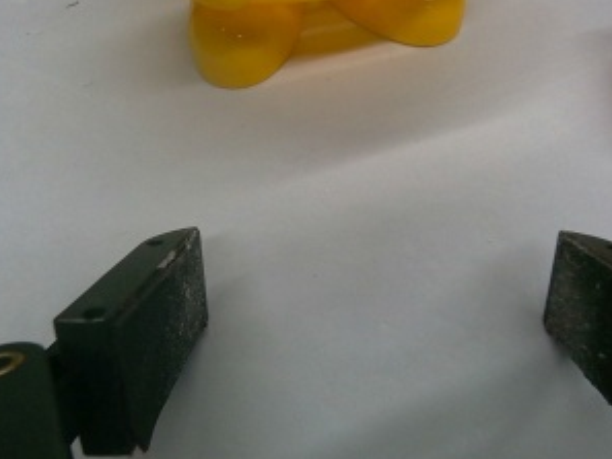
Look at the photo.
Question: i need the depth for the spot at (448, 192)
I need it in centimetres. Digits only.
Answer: 11.6

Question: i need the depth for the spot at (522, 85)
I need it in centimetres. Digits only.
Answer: 13.3

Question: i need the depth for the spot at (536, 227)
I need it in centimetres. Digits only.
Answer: 11.0

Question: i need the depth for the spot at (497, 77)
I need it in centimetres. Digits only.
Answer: 13.5

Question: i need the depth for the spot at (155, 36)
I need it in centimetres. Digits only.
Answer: 15.0

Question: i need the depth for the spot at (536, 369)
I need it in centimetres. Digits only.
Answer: 9.4

